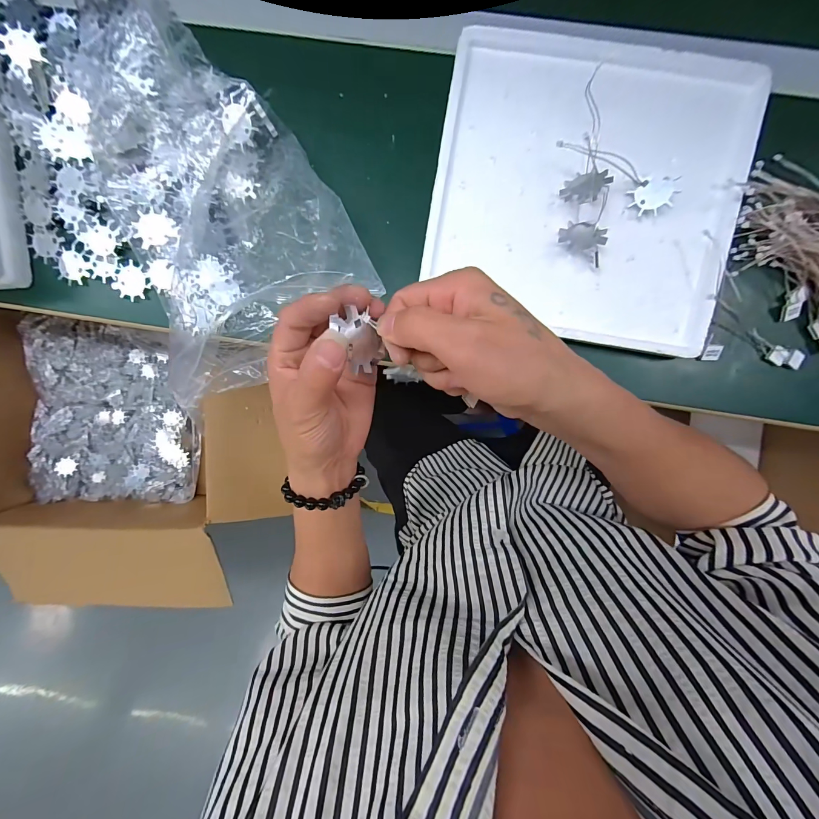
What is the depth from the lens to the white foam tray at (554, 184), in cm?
31.6
